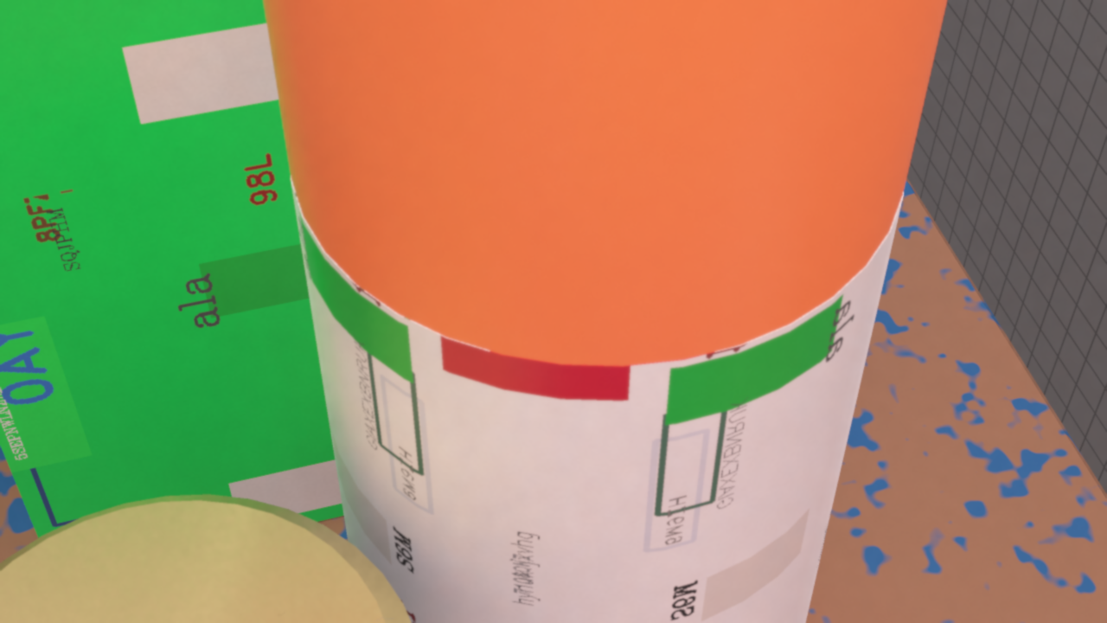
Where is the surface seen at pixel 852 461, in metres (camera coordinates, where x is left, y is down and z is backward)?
(-0.072, 0.036, -0.383)

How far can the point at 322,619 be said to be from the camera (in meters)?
0.226

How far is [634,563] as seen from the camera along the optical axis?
0.764 feet

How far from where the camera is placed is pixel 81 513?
344mm

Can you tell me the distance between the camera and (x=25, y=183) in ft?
0.906

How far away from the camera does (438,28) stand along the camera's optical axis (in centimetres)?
16.6

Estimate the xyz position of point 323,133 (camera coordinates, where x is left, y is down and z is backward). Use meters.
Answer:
(0.028, -0.022, -0.193)

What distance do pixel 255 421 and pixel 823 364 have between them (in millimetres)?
157

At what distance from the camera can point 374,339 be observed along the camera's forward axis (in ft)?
0.702

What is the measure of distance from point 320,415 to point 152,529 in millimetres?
107

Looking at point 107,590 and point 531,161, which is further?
point 107,590

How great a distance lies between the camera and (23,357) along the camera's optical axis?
0.306 m

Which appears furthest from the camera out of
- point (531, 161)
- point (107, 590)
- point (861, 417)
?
point (861, 417)

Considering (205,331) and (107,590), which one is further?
(205,331)

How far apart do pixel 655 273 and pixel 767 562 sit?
78 millimetres

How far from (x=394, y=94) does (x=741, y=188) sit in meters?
0.040

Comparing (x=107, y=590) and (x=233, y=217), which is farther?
(x=233, y=217)

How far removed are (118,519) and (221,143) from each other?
0.075 m

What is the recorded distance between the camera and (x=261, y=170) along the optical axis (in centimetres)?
28.9

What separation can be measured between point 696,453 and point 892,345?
0.670 ft

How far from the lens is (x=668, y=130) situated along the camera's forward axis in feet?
0.562

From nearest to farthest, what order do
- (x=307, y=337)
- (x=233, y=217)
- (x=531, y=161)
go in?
(x=531, y=161), (x=233, y=217), (x=307, y=337)

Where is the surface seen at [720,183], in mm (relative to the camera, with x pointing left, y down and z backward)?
(-19, -14, -179)
